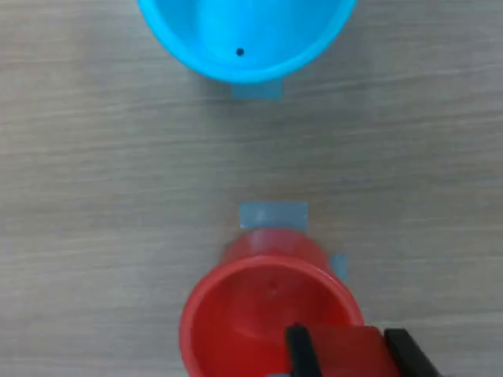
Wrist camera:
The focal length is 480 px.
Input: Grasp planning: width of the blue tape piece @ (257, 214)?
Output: 1.7 centimetres
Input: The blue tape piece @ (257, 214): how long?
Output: 4.3 centimetres
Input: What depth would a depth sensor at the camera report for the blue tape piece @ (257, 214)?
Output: 30.9 centimetres
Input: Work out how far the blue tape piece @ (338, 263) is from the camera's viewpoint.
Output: 31.2 centimetres
